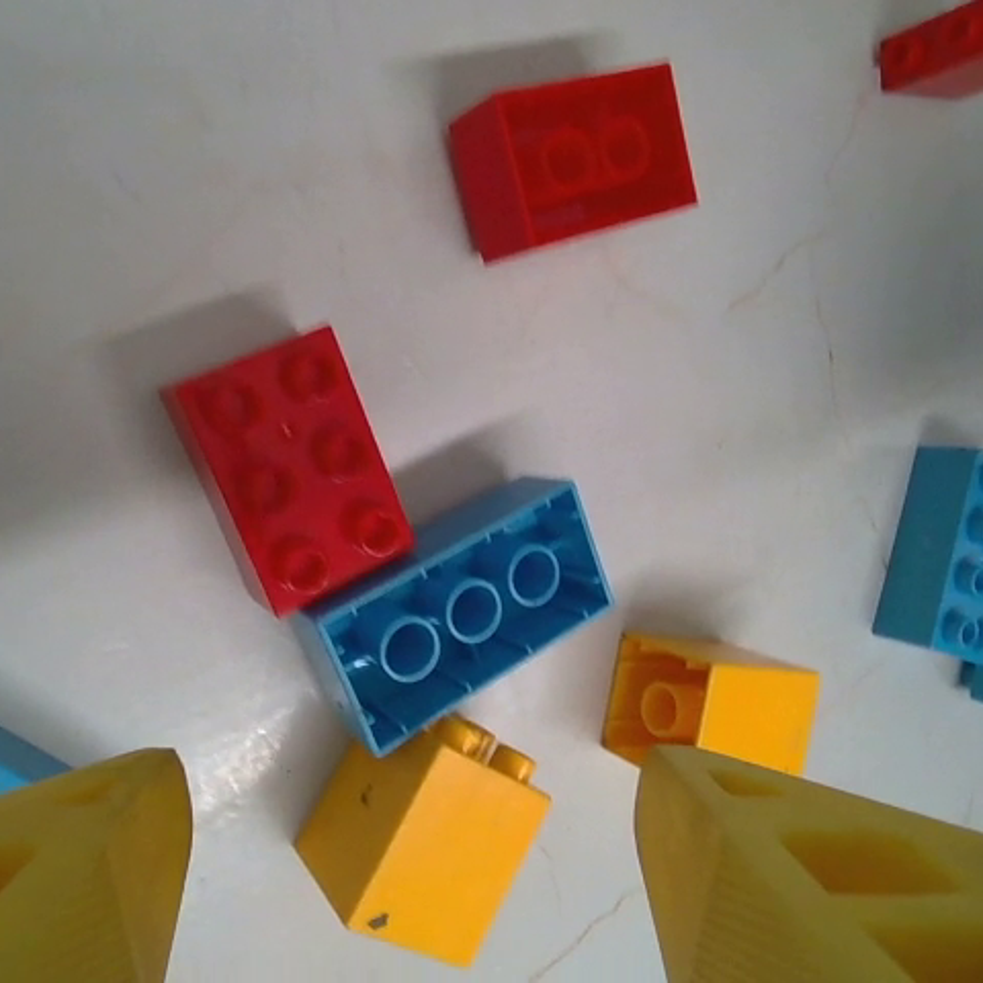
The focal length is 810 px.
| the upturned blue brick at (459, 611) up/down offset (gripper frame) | 25 millimeters down |
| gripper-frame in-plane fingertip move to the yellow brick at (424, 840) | 3 millimeters to the right; 56 millimeters down |
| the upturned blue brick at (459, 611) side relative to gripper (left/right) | right |
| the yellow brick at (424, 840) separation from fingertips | 70 millimeters |
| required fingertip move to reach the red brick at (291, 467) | 22 millimeters to the left; 11 millimeters up; 67 millimeters forward |
